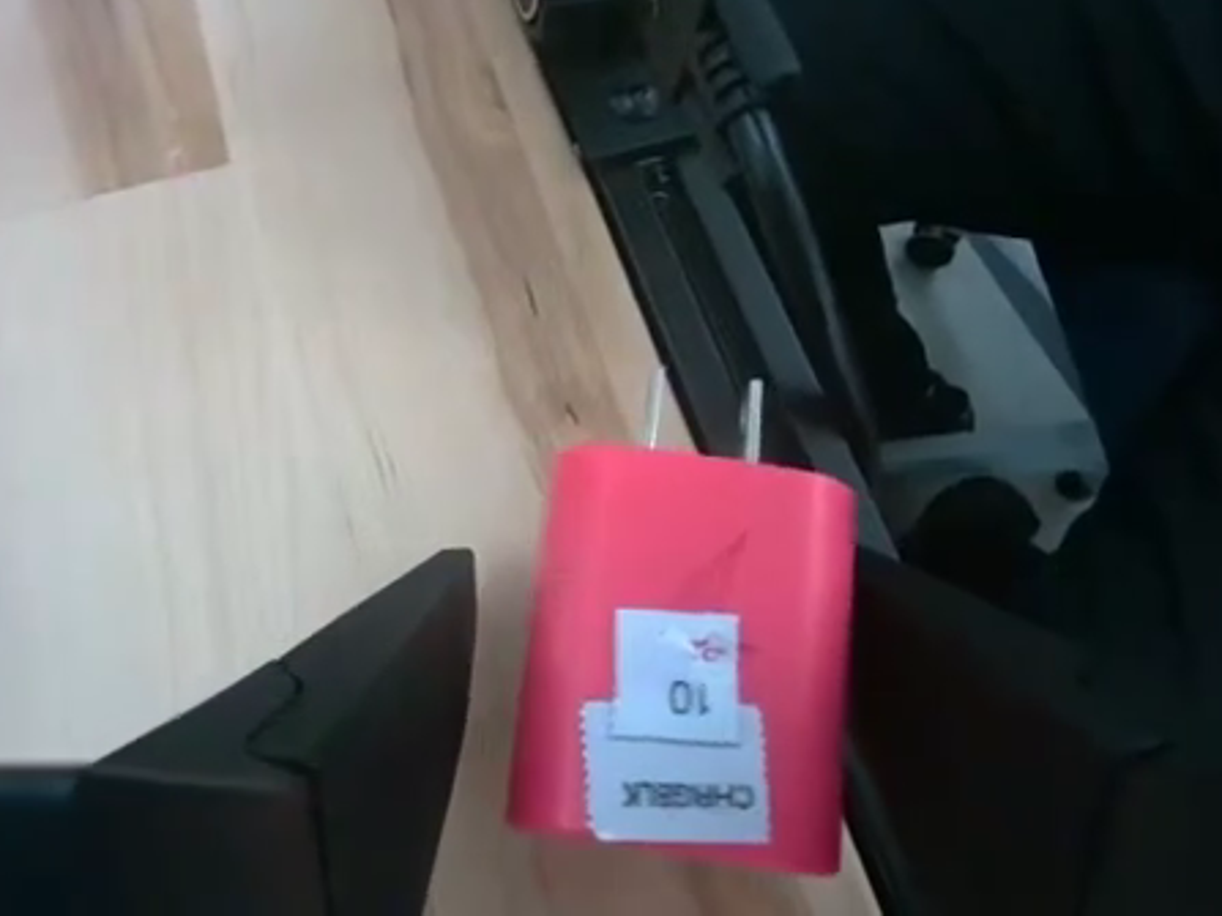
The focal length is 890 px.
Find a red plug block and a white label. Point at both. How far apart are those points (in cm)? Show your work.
Red plug block: pixel (693, 611), depth ≈ 9.3 cm
White label: pixel (673, 794), depth ≈ 8.7 cm
Offset in the image plane ≈ 1.7 cm
Depth offset = 9.3 - 8.7 = 0.6 cm
Straight-line distance = sqrt(offset in the image plane^2 + depth offset^2) = sqrt(1.7^2 + 0.6^2) = 1.8 cm
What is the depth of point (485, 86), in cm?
16.1
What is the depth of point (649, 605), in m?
0.092
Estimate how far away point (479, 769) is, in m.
0.118
